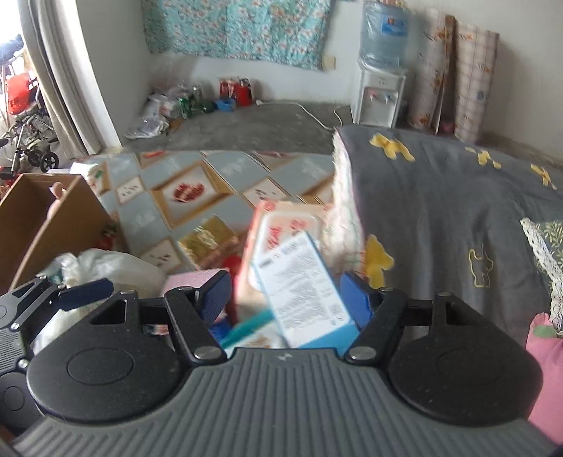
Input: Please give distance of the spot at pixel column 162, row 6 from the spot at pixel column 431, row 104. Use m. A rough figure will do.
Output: 1.87 m
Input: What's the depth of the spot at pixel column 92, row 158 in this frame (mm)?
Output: 601 mm
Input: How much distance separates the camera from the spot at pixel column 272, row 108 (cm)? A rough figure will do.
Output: 165 cm
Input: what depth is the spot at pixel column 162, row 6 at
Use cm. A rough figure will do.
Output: 120 cm
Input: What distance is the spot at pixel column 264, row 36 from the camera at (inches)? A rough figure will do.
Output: 54 in
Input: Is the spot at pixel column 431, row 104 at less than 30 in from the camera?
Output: nope
